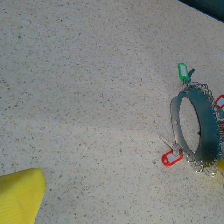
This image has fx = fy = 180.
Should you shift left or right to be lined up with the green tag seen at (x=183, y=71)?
right
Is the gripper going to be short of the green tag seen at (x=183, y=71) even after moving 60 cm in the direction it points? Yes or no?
no
